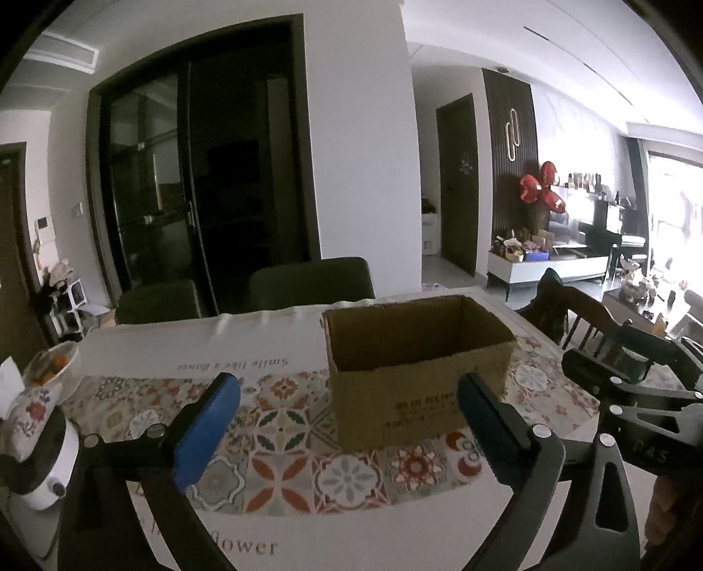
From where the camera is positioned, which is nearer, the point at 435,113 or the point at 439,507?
the point at 439,507

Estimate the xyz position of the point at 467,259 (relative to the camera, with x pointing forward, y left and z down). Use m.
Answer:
(2.993, -1.422, -0.464)

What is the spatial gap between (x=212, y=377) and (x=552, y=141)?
11.633 feet

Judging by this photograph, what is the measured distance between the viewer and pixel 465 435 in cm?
33.1

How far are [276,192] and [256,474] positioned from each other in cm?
150.5

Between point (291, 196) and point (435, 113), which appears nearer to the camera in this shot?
point (291, 196)

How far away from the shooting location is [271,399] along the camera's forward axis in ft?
1.429

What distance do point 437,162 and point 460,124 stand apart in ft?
2.525

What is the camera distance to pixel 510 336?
299mm

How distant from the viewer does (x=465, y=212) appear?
9.370 ft

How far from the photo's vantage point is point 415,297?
77.3 centimetres

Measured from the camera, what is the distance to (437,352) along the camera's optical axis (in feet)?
1.473

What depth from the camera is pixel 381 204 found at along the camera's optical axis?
1430mm

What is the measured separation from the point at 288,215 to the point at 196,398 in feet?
4.281

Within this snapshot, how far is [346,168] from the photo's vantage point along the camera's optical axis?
4.341 feet

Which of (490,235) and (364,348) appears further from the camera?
(490,235)

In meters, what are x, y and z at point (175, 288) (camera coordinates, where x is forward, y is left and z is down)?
(0.747, 0.559, -0.032)

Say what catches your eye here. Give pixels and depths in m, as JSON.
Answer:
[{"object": "patterned runner", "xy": [286, 460], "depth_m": 0.320}]
